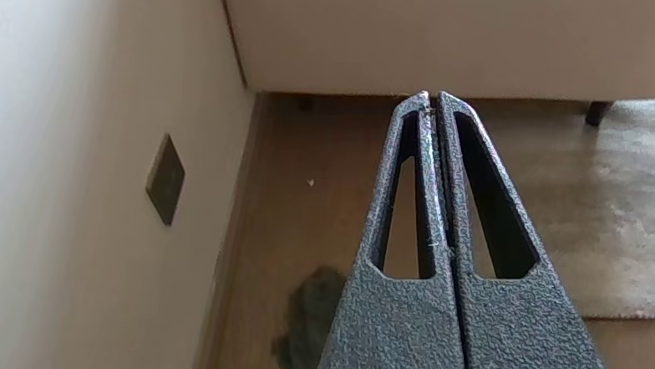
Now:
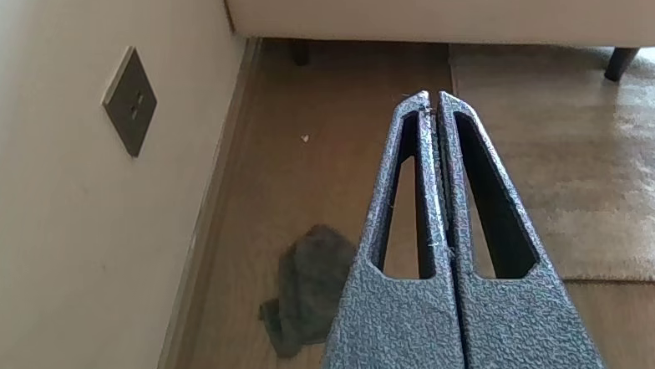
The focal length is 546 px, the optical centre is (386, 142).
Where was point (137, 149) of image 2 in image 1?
[170, 218]
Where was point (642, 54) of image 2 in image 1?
[619, 101]
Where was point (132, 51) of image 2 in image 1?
[167, 137]
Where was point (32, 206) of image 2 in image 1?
[97, 288]
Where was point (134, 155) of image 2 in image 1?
[167, 224]
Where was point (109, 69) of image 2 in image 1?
[150, 156]
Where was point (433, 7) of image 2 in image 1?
[426, 69]
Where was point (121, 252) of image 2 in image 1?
[158, 308]
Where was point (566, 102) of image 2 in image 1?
[549, 147]
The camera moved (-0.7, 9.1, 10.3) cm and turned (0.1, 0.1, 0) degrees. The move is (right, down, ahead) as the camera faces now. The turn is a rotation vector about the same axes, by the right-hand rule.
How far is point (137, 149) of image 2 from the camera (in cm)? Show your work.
Match in image 1: (170, 218)
Lens distortion: small
Corrected for the turn = (170, 218) rotated by (-0.1, -0.1, 0) degrees = (169, 219)
Shift in y = 219 - 149 = 70 px
Pixels from centre = 219 - 142 = 77 px
Depth = (focal length * move down - pixels from centre * move ahead) / shift = (546 * 9.1 - 77 * 10.3) / 70 = (4968.6 - 793.1) / 70 = 4175.5 / 70 = 59.6 cm
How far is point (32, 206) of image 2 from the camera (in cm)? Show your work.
Match in image 1: (97, 288)
Lens distortion: small
Corrected for the turn = (97, 288) rotated by (-0.1, -0.1, 0) degrees = (96, 289)
Shift in y = 289 - 206 = 83 px
Pixels from centre = 289 - 142 = 147 px
Depth = (focal length * move down - pixels from centre * move ahead) / shift = (546 * 9.1 - 147 * 10.3) / 83 = (4968.6 - 1514.1) / 83 = 3454.5 / 83 = 41.6 cm
